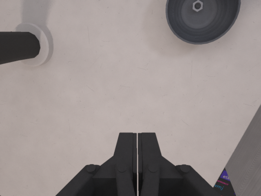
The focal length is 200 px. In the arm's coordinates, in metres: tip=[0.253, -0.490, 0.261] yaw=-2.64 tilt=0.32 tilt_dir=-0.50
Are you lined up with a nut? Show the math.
Nut: at (199, 2)
Where the gripper would land: (161, 71)
Error right in the picture ≈ 0.061 m
Error up in the picture ≈ 0.121 m
Picture right, in the arm's axes = (cos(yaw), sin(yaw)) = (cos(-2.64), sin(-2.64)) = (-0.877, -0.481)
Picture up, in the arm's axes = (-sin(yaw), cos(yaw)) = (0.481, -0.877)
Move = error right × picture right + error up × picture up = 0.061 × (-0.877, -0.481) + 0.121 × (0.481, -0.877) = (0.005, -0.135) m
New position = tip + move = (0.253, -0.490) + (0.005, -0.135) = (0.258, -0.625) m
Length of the move = √(0.005² + (-0.135)²) = 0.135 m
Lined up (within 0.02 m)? 0.135 ≥ 0.02, so no
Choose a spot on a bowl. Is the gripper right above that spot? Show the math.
Bowl: at (202, 20)
Where the gripper would land: (161, 71)
Error right in the picture ≈ 0.068 m
Error up in the picture ≈ 0.094 m
Picture right, in the arm's axes = (cos(yaw), sin(yaw)) = (cos(-2.64), sin(-2.64)) = (-0.877, -0.481)
Picture up, in the arm's axes = (-sin(yaw), cos(yaw)) = (0.481, -0.877)
Move = error right × picture right + error up × picture up = 0.068 × (-0.877, -0.481) + 0.094 × (0.481, -0.877) = (-0.014, -0.115) m
New position = tip + move = (0.253, -0.490) + (-0.014, -0.115) = (0.239, -0.605) m
Length of the move = √((-0.014)² + (-0.115)²) = 0.116 m
Lined up (within 0.02 m)? 0.116 ≥ 0.02, so no
